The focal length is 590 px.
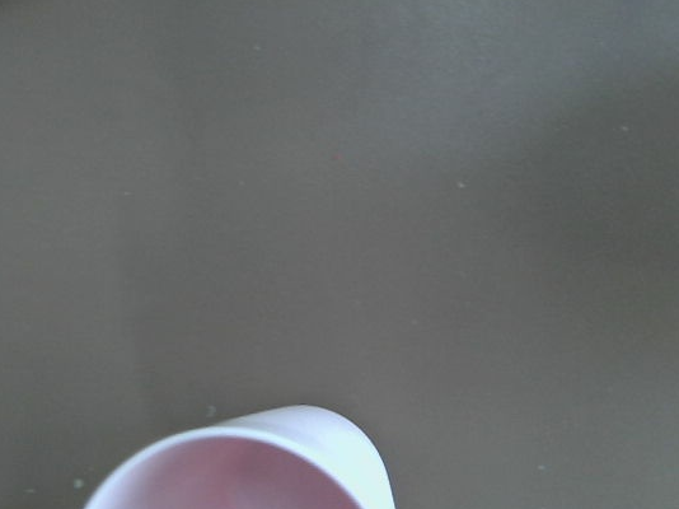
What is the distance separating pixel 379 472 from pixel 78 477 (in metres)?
0.108

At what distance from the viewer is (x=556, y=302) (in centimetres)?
20.5

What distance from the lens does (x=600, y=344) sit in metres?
0.204

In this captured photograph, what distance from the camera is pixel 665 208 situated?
205 millimetres

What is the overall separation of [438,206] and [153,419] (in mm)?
126

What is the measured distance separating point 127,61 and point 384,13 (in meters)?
0.096

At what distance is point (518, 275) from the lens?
206mm

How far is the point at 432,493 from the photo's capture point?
203 mm

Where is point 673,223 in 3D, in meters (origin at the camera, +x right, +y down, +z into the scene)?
(0.114, -0.011, 0.205)

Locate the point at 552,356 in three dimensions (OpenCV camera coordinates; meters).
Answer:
(0.073, 0.035, 0.204)

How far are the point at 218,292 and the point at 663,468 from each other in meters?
0.163

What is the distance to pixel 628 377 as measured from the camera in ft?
0.665

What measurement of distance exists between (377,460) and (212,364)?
0.218ft

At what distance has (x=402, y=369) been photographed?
20.5 cm

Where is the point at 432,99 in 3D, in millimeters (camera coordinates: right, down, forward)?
(33, -55, 210)

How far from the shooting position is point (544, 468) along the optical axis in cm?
20.2

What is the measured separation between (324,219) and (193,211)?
48 millimetres

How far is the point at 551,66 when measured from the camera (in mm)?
209
